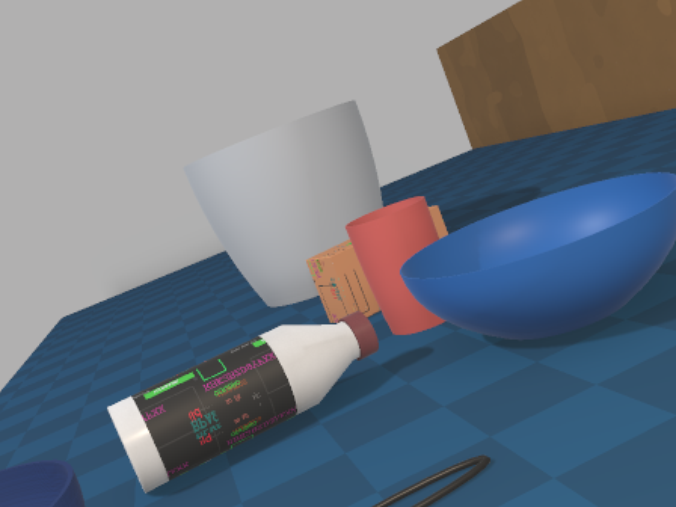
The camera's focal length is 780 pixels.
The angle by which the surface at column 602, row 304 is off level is 40 degrees.
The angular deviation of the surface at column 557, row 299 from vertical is 35 degrees.
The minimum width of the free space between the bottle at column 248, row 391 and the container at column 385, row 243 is 0.052 metres.
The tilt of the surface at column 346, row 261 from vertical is 0 degrees.
